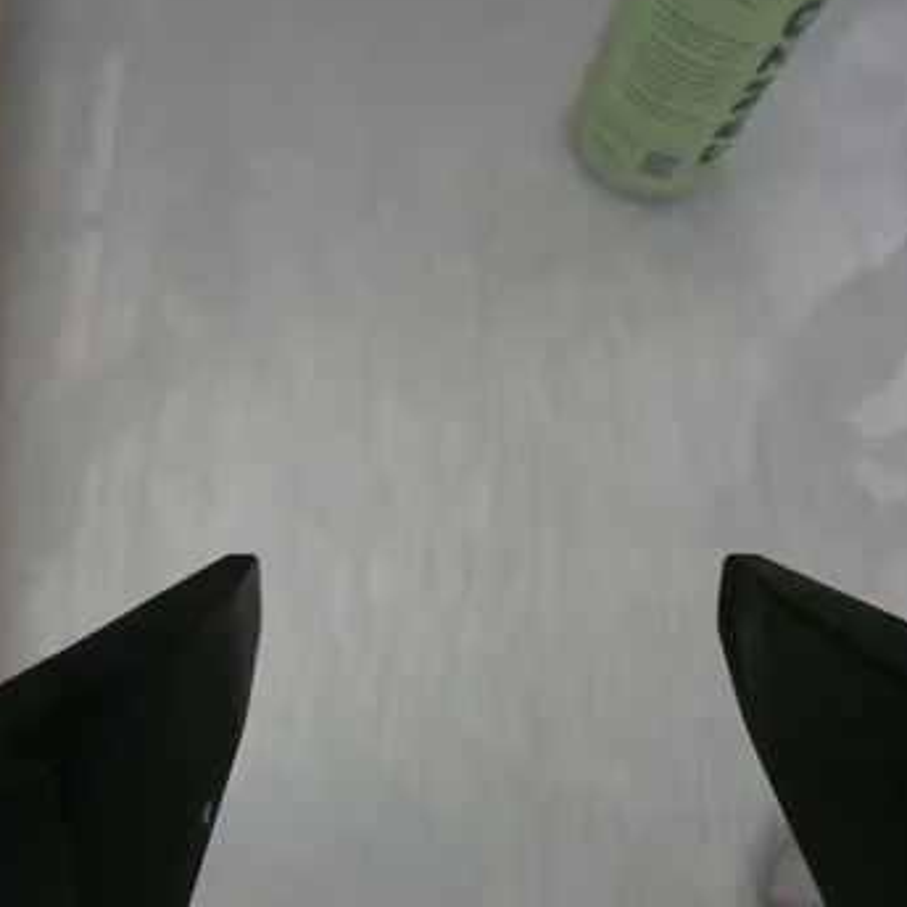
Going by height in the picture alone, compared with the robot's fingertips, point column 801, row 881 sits lower.
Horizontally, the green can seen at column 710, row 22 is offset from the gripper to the right.
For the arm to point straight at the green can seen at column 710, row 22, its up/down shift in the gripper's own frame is 8.9 cm up.
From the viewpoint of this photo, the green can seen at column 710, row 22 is 27.6 cm away.
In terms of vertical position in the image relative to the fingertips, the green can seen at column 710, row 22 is further up.
